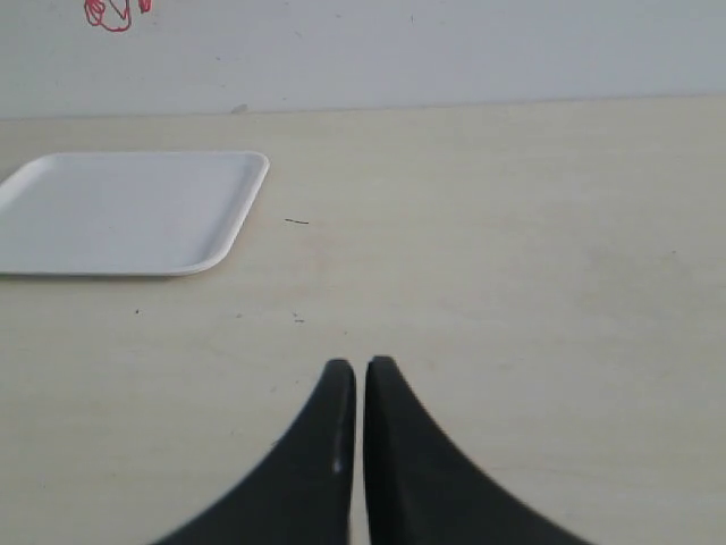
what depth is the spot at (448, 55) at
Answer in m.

0.623 metres.

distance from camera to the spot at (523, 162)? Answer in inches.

21.1 inches.

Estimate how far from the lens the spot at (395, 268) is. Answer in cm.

42.1 centimetres.

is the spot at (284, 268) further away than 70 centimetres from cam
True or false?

False.

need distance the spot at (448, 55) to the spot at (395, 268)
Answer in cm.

31.5 centimetres.

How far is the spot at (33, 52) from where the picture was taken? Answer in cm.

66.7 centimetres.

